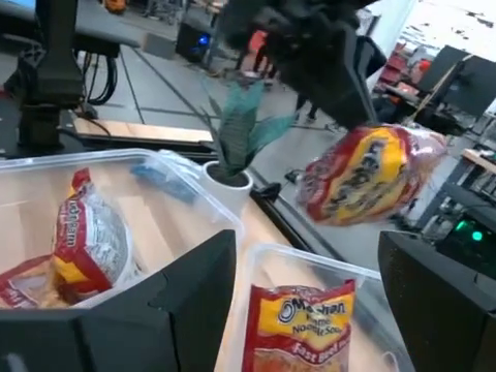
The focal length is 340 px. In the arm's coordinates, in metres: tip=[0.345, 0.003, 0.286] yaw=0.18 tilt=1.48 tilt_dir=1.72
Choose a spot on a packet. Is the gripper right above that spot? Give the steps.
Packet: at (299, 315)
Where the gripper would land: below the image
Error right in the image ≈ 0.068 m
Error up in the image ≈ 0.145 m
Image right, in the arm's axes = (cos(yaw), sin(yaw)) = (cos(0.18), sin(0.18)) = (0.984, 0.179)
Image up, in the arm's axes = (-sin(yaw), cos(yaw)) = (-0.179, 0.984)
Move = error right * image right + error up * image up = 0.068 * (0.984, 0.179) + 0.145 * (-0.179, 0.984) = (0.041, 0.155) m
Goal = tip + move = (0.345, 0.003) + (0.041, 0.155) = (0.386, 0.158) m
Distance to move = sqrt(0.041^2 + 0.155^2) = 0.160 m
Lined up (within 0.02 m)? 0.160 >= 0.02, so no
